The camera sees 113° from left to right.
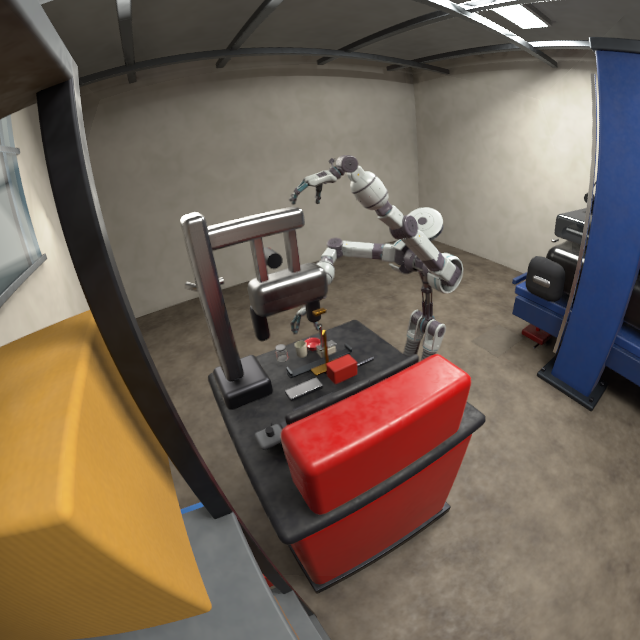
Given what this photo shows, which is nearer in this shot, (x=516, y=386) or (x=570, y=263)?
(x=570, y=263)

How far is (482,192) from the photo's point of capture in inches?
202.94

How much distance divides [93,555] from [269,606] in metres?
0.358

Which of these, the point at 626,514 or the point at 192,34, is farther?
the point at 192,34

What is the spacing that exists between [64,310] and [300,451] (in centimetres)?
244.9

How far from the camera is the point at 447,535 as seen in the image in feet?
5.568

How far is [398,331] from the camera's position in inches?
150.70

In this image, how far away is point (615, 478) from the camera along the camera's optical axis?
64.22 inches

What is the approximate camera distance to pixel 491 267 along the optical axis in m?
5.259

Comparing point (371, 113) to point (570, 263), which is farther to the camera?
point (371, 113)

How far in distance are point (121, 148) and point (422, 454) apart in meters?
5.126

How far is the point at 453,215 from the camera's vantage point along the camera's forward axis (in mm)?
5994

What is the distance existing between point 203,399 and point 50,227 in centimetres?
225.0

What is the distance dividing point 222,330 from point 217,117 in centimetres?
432.8

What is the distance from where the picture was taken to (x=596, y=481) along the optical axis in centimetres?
168.3

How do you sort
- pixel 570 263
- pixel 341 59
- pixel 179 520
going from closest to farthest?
pixel 179 520 → pixel 570 263 → pixel 341 59

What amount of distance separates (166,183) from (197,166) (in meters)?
0.542

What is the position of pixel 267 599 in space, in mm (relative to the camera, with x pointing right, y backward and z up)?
(-82, -373, -438)

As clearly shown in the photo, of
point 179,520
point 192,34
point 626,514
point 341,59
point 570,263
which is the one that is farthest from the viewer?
point 341,59

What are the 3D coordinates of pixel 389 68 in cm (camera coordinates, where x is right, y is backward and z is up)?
(130.0, -473.1, 470.5)

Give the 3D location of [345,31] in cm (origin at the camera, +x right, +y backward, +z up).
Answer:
(36.6, -337.5, 414.3)

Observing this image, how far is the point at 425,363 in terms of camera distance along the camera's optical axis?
1199 millimetres

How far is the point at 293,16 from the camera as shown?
8.949ft
